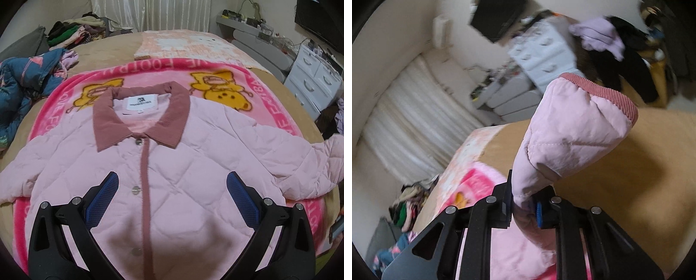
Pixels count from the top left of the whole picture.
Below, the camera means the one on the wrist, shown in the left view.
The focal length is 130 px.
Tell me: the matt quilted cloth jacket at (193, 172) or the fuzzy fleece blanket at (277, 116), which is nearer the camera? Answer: the matt quilted cloth jacket
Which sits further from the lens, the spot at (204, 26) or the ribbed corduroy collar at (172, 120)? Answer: the spot at (204, 26)
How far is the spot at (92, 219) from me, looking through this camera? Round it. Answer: 6 cm
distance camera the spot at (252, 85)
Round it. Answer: 41 cm
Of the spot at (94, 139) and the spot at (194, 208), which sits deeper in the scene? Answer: the spot at (94, 139)
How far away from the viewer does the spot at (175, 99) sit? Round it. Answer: 30 cm
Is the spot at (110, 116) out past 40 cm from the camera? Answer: no
